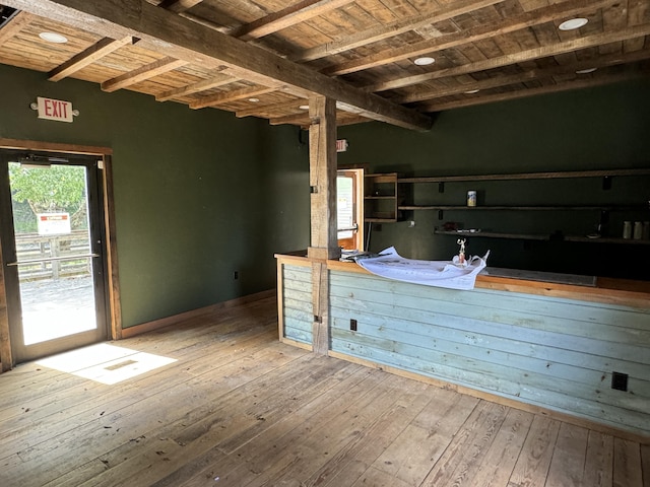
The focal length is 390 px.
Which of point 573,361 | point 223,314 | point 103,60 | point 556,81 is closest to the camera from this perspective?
point 573,361

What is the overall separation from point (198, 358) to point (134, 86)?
2881 mm

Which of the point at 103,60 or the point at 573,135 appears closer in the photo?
the point at 103,60

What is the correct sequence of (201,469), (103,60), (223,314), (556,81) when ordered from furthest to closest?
(223,314), (556,81), (103,60), (201,469)

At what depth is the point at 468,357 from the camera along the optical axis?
9.77 feet

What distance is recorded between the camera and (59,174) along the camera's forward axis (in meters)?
3.77

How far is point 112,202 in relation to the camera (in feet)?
13.5

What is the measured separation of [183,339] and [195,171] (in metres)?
2.06

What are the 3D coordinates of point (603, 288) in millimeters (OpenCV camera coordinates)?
(1753, 284, 2439)

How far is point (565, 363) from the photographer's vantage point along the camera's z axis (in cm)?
259

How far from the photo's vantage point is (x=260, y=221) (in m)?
5.78

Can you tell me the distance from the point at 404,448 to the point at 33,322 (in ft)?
11.8

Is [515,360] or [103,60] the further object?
[103,60]

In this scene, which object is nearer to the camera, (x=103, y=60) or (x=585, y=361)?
(x=585, y=361)

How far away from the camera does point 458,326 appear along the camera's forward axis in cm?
301

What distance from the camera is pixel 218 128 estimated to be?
16.9 ft

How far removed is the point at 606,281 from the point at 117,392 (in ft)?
12.1

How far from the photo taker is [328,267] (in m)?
3.73

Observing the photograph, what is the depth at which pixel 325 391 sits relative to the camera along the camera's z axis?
3.06 metres

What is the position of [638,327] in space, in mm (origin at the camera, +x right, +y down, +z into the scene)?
(1899, 508, 2352)

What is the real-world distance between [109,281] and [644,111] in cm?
584

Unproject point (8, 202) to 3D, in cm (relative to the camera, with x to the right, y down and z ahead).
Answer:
(-282, -37, 346)

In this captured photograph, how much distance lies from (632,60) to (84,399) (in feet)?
17.2
